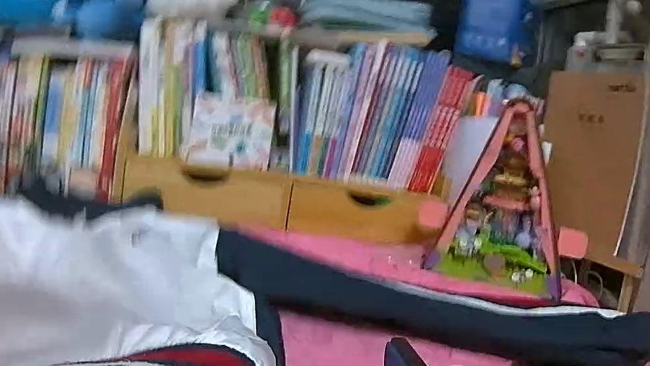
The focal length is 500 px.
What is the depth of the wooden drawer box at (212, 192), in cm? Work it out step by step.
True size ≈ 23.0 cm
Endpoints: (124, 181), (289, 203)
Apparent size = √((289 − 124)² + (203 − 181)²) = 166 px
Distance from the camera = focal length × true size / apparent size = 500 × 23.0 / 166 = 69.3 cm
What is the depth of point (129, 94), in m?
0.64
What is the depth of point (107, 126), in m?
0.63
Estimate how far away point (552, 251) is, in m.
0.53
